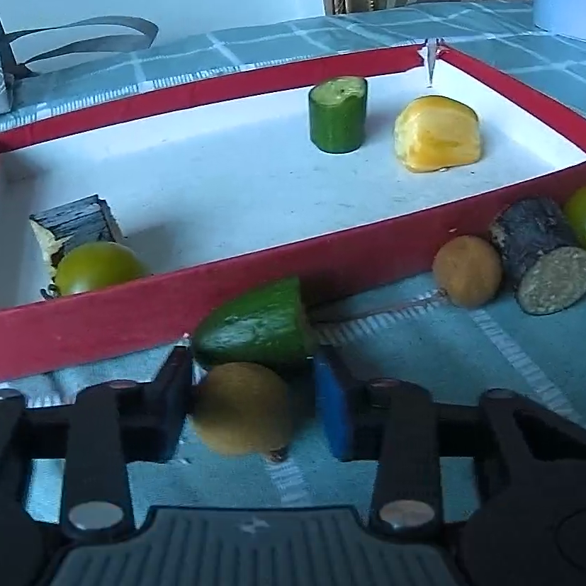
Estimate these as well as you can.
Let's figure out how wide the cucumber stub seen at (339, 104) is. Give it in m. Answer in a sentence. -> To grasp the cucumber stub seen at (339, 104), the gripper must open about 0.031 meters.
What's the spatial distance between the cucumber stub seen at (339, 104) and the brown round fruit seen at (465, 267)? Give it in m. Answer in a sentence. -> A string stretched from the cucumber stub seen at (339, 104) to the brown round fruit seen at (465, 267) would measure 0.131 meters.
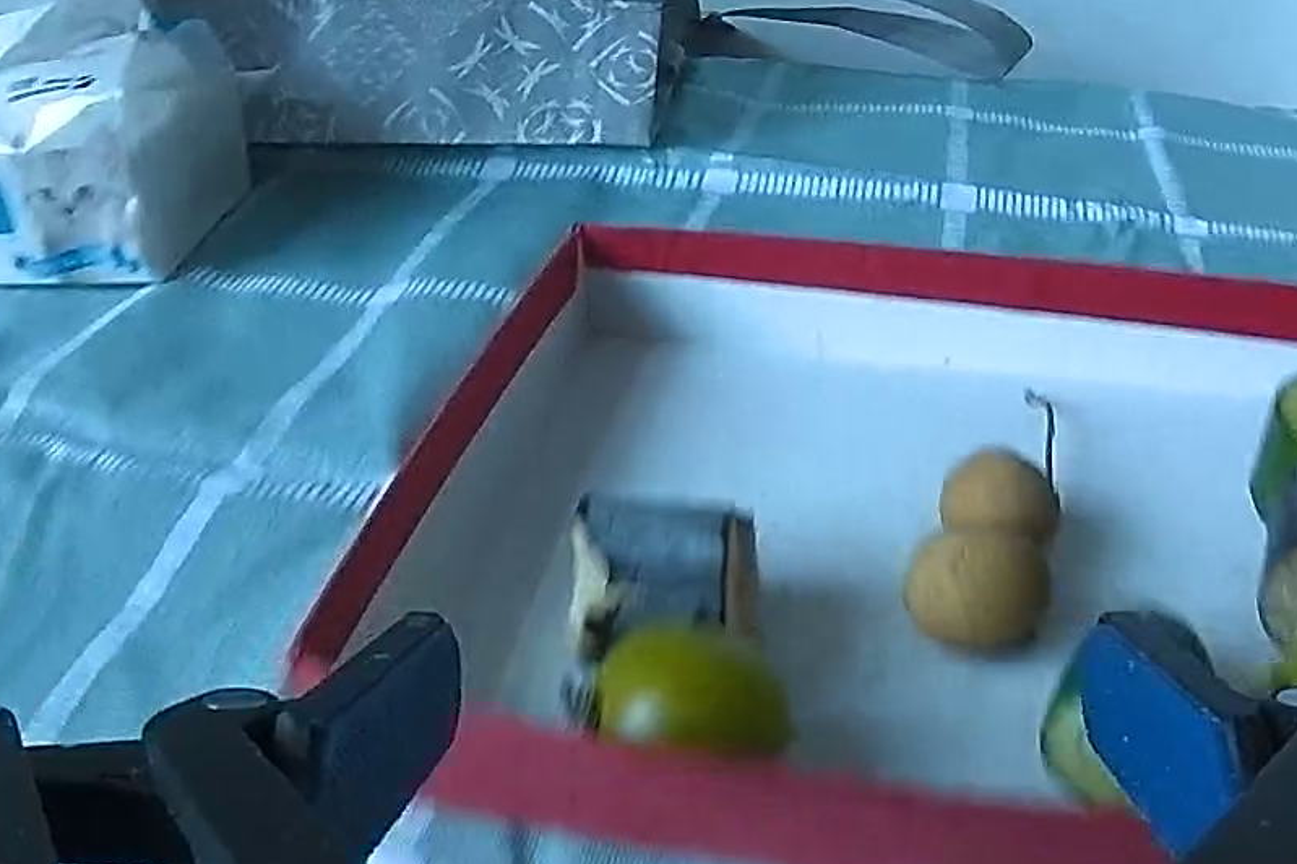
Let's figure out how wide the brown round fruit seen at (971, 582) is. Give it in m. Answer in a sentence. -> To grasp the brown round fruit seen at (971, 582), the gripper must open about 0.030 meters.
